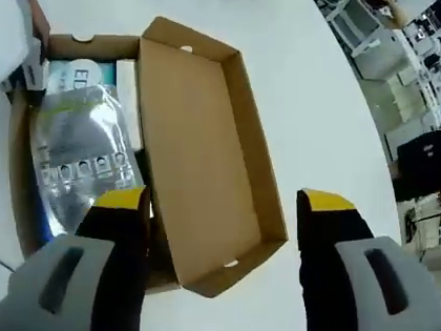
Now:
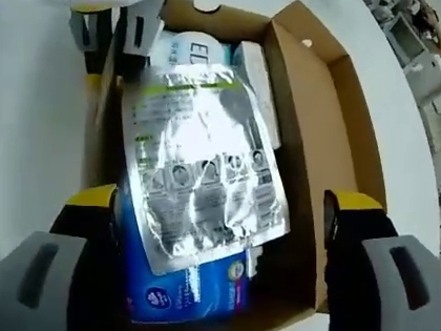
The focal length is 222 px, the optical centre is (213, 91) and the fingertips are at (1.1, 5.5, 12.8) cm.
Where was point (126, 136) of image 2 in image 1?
[32, 147]
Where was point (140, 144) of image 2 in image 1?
[40, 152]
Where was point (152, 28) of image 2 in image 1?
[39, 71]
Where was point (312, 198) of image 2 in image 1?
[157, 190]
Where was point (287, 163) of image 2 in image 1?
[145, 161]
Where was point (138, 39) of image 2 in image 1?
[32, 79]
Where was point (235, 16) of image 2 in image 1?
[108, 41]
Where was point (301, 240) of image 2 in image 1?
[159, 224]
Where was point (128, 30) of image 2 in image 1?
[25, 75]
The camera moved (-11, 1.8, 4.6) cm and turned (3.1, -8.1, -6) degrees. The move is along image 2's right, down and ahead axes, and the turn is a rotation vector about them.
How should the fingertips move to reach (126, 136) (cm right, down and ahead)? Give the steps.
Match in image 1: (32, 147)
Lens distortion: too large to triangulate
Depth ≈ 14.8 cm
Right of the camera ≈ -6.2 cm
Down from the camera ≈ 3.2 cm
From the fingertips = (right, down, depth) − fingertips = (-6.2, 3.2, 14.8) − (1.1, 5.5, 12.8) = (-7.3, -2.3, 2.0) cm
Would closing now pinch that exact spot? no
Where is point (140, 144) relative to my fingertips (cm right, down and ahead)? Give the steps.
Match in image 1: (40, 152)
Lens distortion: too large to triangulate
Depth ≈ 14.8 cm
Right of the camera ≈ -5.2 cm
Down from the camera ≈ 3.7 cm
From the fingertips = (right, down, depth) − fingertips = (-5.2, 3.7, 14.8) − (1.1, 5.5, 12.8) = (-6.3, -1.8, 2.0) cm
Would closing now pinch that exact spot? no
